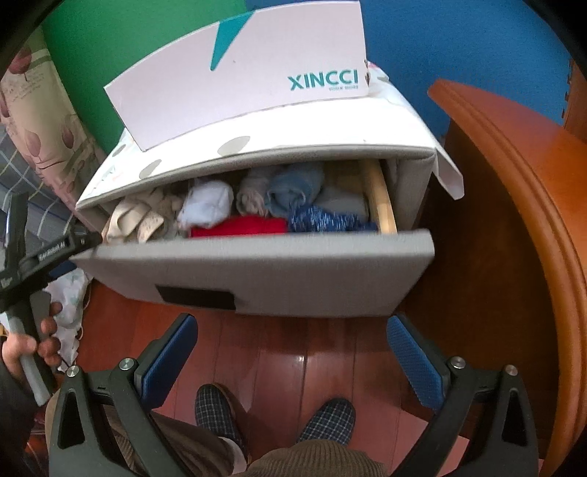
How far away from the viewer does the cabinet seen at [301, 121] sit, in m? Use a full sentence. The distance between the lens and the cabinet seen at [301, 121] is 0.19 metres.
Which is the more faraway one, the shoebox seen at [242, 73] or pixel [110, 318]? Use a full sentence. Checking the shoebox seen at [242, 73] against pixel [110, 318], the farther from the camera turns out to be pixel [110, 318].
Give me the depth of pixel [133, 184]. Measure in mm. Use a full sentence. In this image, the depth of pixel [133, 184] is roughly 205 millimetres.
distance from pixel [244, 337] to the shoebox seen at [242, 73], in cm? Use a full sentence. Taking depth into account, pixel [244, 337] and the shoebox seen at [242, 73] are 58 centimetres apart.
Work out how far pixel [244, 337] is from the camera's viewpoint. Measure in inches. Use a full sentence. Pixel [244, 337] lies at roughly 23 inches from the camera.
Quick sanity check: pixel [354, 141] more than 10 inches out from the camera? no
